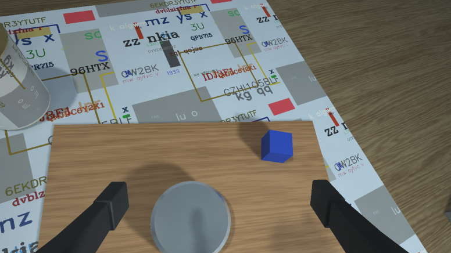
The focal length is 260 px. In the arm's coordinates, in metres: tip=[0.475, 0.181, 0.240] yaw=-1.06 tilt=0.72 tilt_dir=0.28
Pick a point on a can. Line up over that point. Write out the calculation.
Can: at (190, 223)
Where the gripper would land if lowered straight down: (191, 223)
Gap right in the image ≈ -0.001 m
Gap up in the image ≈ 0.000 m
Image right, in the arm's axes = (cos(yaw), sin(yaw)) = (cos(-1.06), sin(-1.06)) = (0.489, -0.872)
Image up, in the arm's axes = (-sin(yaw), cos(yaw)) = (0.872, 0.489)
Move = gap right × image right + gap up × image up = -0.001 × (0.489, -0.872) + 0.000 × (0.872, 0.489) = (0.000, 0.001) m
Goal = tip + move = (0.475, 0.181) + (0.000, 0.001) = (0.475, 0.182) m
Length of the move = √(0.000² + 0.001²) = 0.001 m
Lined up before the move (within 0.02 m)? 0.001 < 0.02, so yes
